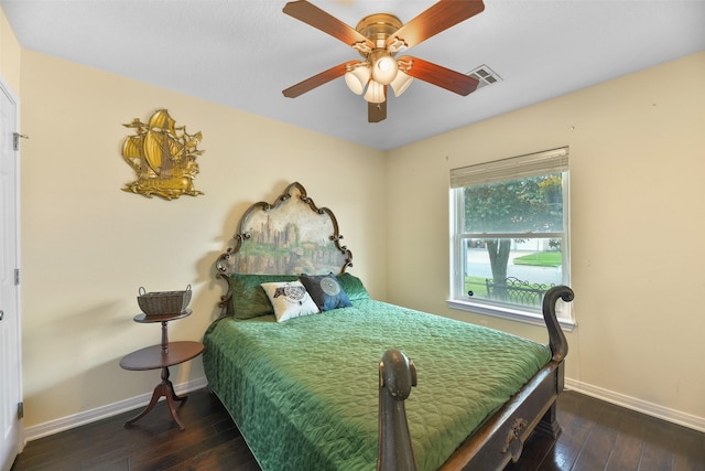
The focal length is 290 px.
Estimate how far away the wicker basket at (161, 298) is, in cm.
202.1
